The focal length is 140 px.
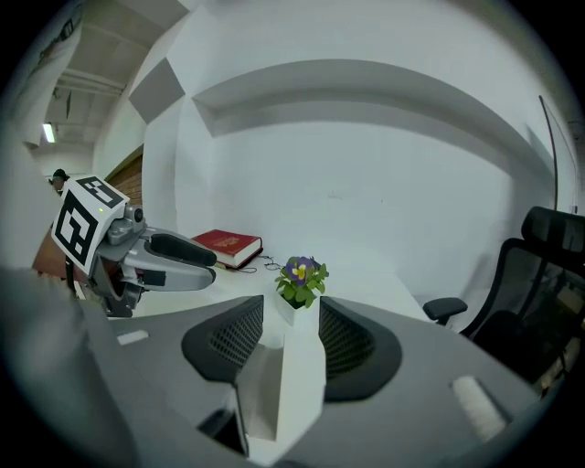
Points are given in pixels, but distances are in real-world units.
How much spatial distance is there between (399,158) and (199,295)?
0.781 m

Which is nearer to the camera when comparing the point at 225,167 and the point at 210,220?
the point at 225,167

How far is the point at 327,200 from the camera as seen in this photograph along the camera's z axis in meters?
0.484

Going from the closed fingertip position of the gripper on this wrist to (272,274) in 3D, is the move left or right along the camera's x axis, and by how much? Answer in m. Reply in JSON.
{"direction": "left", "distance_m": 0.061}

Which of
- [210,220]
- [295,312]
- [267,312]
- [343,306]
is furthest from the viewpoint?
[210,220]

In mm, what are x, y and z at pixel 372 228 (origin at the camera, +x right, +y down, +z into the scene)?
(295, -6, 465)

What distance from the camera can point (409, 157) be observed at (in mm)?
372

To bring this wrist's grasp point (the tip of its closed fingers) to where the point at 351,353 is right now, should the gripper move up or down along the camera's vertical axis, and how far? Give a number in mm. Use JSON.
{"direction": "down", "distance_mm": 20}

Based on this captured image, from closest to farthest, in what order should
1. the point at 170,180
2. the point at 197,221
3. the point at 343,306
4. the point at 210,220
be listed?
1. the point at 343,306
2. the point at 170,180
3. the point at 197,221
4. the point at 210,220

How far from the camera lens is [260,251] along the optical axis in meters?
0.586

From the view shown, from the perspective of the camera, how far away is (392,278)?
0.443 m

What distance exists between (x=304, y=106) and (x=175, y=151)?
20.57 inches

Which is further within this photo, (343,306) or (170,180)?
(170,180)

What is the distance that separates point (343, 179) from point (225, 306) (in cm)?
49.3

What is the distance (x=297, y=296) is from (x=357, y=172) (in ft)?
1.440

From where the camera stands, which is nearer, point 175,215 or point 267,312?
point 267,312

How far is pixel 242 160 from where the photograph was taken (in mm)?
525

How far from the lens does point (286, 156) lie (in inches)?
18.97

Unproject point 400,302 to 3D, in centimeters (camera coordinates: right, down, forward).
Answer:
(31.9, 21.0, 31.7)

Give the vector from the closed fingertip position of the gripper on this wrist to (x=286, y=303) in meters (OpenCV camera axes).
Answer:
(-0.004, 0.095, 0.152)

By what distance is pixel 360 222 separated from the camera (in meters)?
0.471

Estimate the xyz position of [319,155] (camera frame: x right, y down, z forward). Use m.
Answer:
(0.098, -0.268, 0.454)

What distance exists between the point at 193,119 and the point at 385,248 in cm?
94.0

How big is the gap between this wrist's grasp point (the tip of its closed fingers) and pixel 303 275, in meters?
0.138

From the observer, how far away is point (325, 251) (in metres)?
0.528

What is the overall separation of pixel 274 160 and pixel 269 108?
0.232 m

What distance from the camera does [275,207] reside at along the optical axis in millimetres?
536
